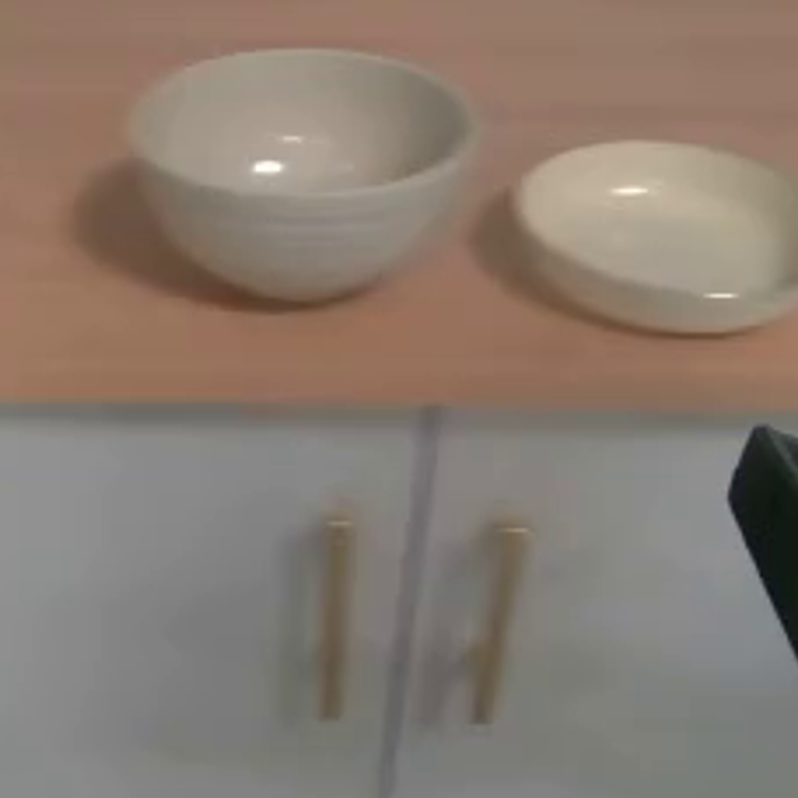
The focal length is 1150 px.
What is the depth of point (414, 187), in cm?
43.5
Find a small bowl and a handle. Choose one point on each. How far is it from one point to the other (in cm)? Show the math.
Small bowl: at (299, 141), depth: about 53.3 cm
Handle: at (509, 537), depth: about 52.6 cm
Offset in the image plane: about 20.9 cm
Depth offset = 53.3 - 52.6 = 0.7 cm
Total distance = sqrt(offset in the image plane^2 + depth offset^2) = sqrt(20.9^2 + 0.7^2) = 20.9 cm
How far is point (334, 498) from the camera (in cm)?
52.8
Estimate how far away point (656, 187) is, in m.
0.55
